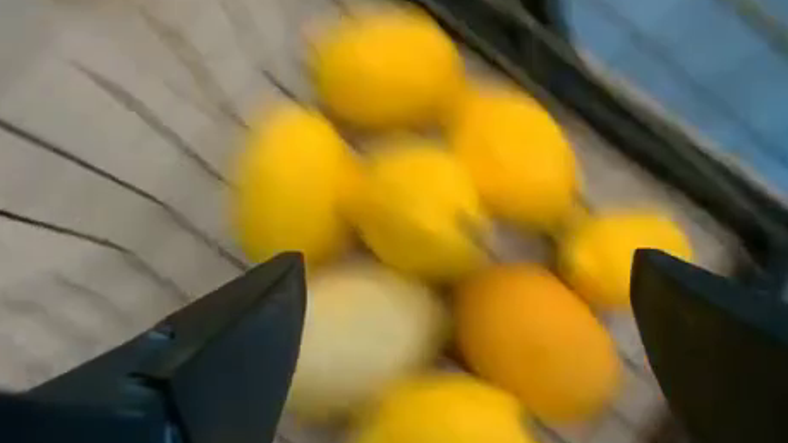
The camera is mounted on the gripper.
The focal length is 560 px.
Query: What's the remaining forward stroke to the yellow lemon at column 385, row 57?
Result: 5.3 inches.
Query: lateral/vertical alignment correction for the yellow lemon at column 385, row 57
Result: Go 0.8 inches to the left and 1.0 inches up.
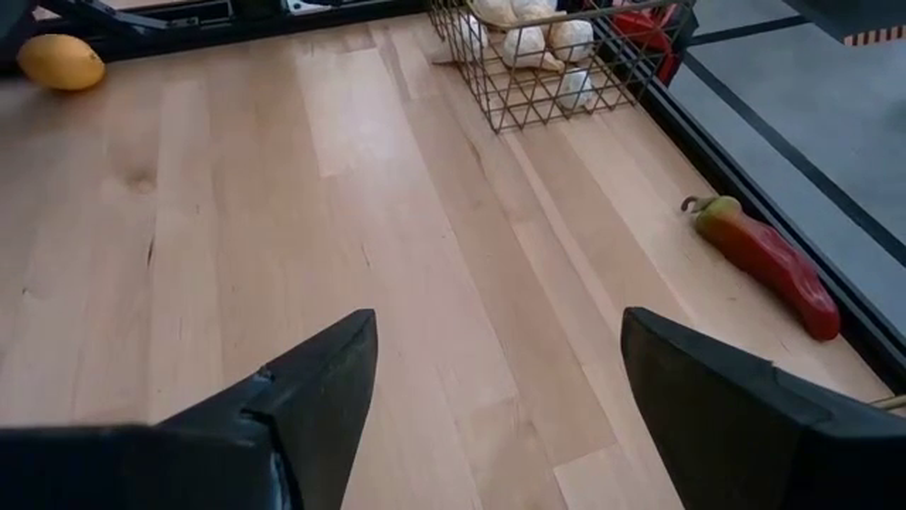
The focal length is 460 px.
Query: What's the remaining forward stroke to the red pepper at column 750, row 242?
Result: 9.2 inches.
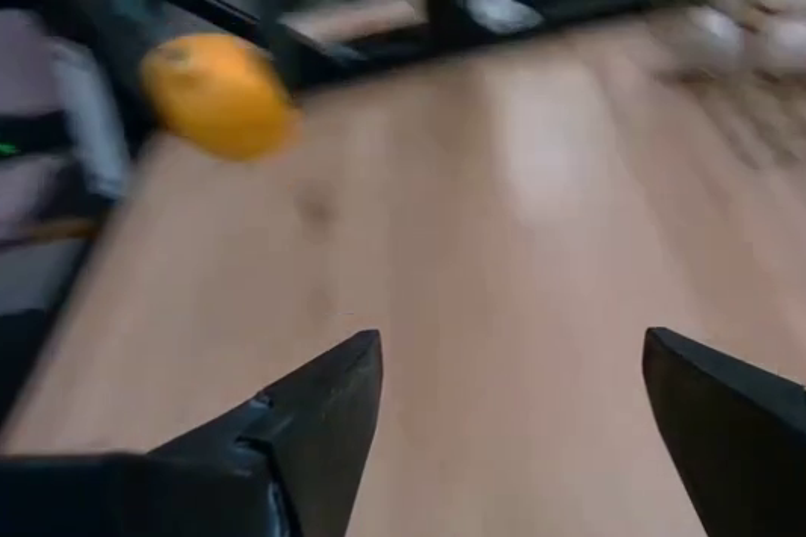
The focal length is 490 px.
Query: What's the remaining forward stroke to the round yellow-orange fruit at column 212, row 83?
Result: 4.6 inches.
